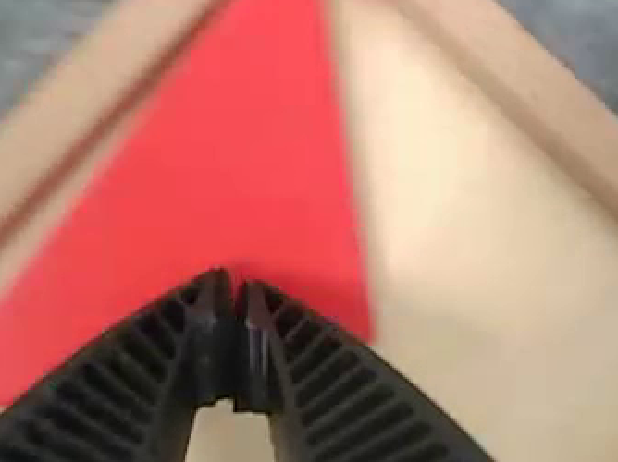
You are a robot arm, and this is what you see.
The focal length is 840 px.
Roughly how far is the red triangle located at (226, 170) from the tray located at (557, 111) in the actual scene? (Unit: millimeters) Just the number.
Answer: 58
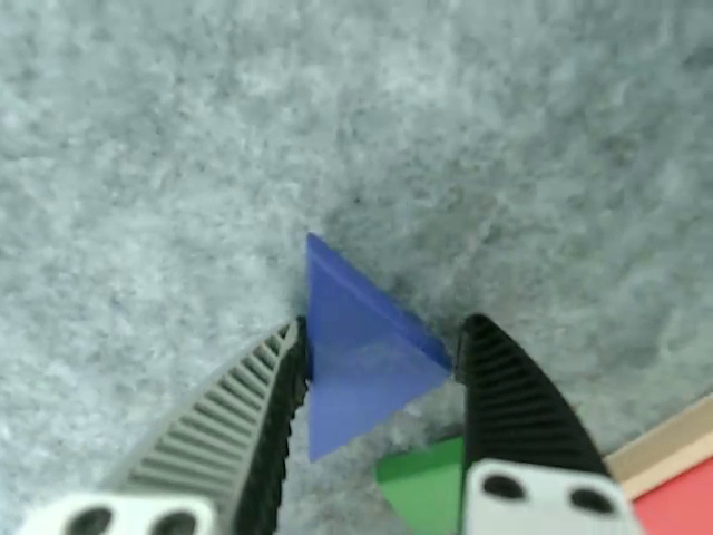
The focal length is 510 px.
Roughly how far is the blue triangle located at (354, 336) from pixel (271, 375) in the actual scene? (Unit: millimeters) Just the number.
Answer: 24
